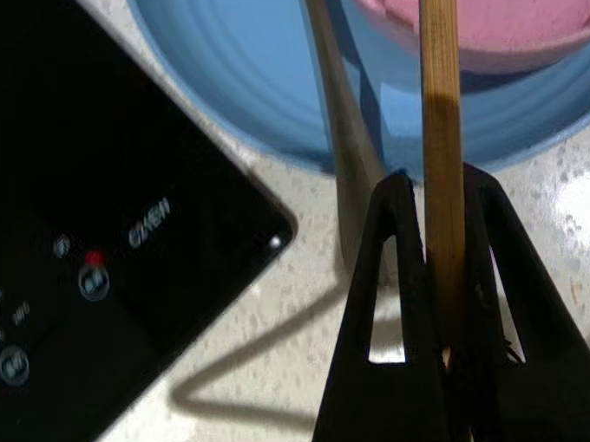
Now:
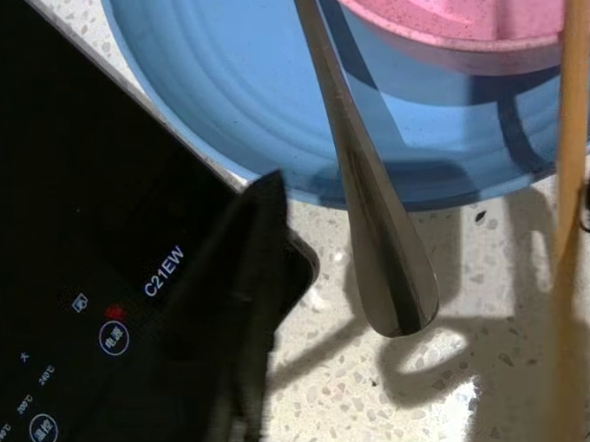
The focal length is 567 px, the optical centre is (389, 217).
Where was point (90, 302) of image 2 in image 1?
[72, 245]
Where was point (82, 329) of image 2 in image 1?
[58, 272]
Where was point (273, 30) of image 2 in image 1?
[273, 8]
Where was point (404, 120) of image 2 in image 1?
[388, 106]
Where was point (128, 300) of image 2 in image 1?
[111, 247]
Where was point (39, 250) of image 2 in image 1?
[22, 193]
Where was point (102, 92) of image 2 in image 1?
[99, 47]
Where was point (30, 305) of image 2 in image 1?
[9, 245]
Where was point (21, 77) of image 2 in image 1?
[15, 23]
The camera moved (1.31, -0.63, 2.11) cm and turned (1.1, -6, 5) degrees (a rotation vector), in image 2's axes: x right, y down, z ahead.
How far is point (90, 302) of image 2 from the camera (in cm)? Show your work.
Match in image 1: (72, 245)
Lens distortion: small
Without the rotation = (72, 245) rotated by (-1.1, 6, -5) degrees = (149, 278)
Shift in x = 149 - 90 = 59 px
Pixels from centre = 149 - 389 = -240 px
Depth = (focal length * move right - pixels from centre * move ahead) / shift = (567 * 1.31 - (-240) * 2.11) / 59 = (742.77 - (-506.4)) / 59 = 1249.17 / 59 = 21.2 cm
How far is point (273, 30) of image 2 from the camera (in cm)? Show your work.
Match in image 1: (273, 8)
Lens distortion: small
Without the rotation = (273, 8) rotated by (-1.1, 6, -5) degrees = (318, 32)
Shift in x = 318 - 273 = 45 px
Pixels from centre = 318 - 389 = -71 px
Depth = (focal length * move right - pixels from centre * move ahead) / shift = (567 * 1.31 - (-71) * 2.11) / 45 = (742.77 - (-149.81)) / 45 = 892.58 / 45 = 19.8 cm
